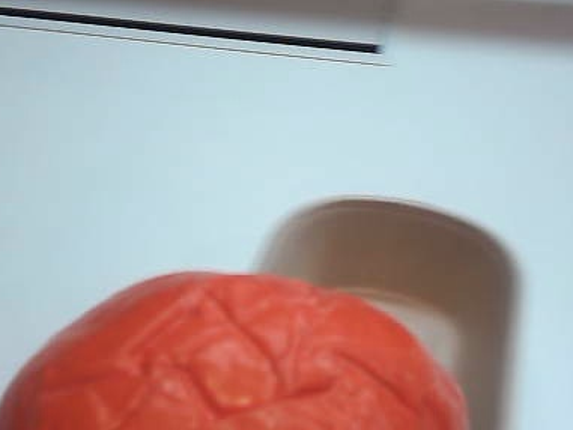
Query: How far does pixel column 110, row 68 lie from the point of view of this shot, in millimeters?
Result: 501
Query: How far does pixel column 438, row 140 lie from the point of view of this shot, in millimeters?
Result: 441
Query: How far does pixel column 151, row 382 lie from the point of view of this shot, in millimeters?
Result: 81
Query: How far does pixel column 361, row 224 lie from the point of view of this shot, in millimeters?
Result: 328
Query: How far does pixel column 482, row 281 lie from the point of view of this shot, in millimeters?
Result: 309
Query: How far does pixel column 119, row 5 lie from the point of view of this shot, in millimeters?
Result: 570
